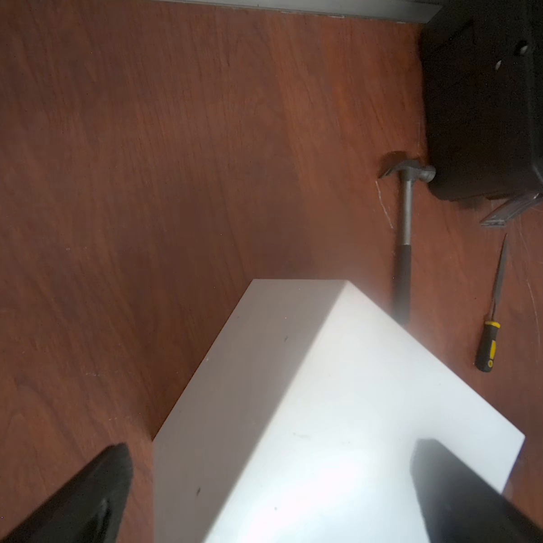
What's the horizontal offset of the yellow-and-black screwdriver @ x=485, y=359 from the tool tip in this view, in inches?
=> Right 10.6in.
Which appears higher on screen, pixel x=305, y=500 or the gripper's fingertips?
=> The gripper's fingertips.
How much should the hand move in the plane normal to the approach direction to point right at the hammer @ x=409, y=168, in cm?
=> Right 14.8cm, then up 3.6cm.
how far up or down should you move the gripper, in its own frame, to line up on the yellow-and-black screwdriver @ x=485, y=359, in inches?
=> Down 6.9in.
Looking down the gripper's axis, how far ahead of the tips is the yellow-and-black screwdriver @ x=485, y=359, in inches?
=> 9.5in.
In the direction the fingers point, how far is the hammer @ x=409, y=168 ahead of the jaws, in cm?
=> 28.7cm.
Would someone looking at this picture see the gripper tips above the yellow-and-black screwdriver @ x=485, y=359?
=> No.
